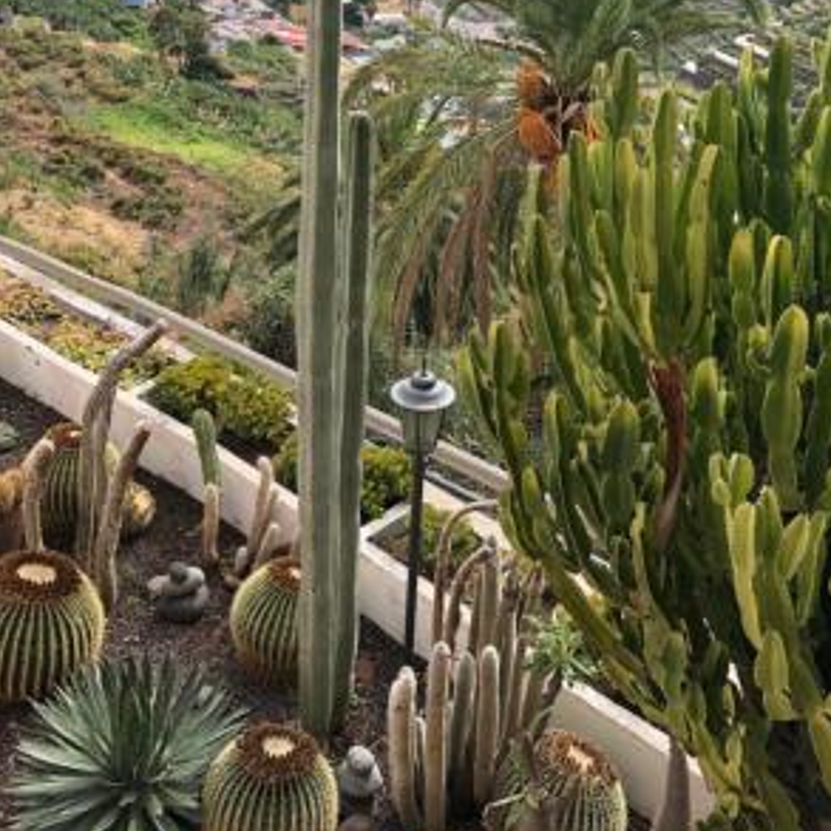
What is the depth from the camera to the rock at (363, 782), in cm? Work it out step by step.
Edge pixels: (357, 743), (361, 813)
Physical size across the line of sight ≈ 28.5 cm
Apparent size = √((361 - 357)² + (813 - 743)²) = 70 px
Focal length ≈ 1340 px
Distance = focal length × physical size / apparent size = 1340 × 28.5 / 70 = 545.6 cm
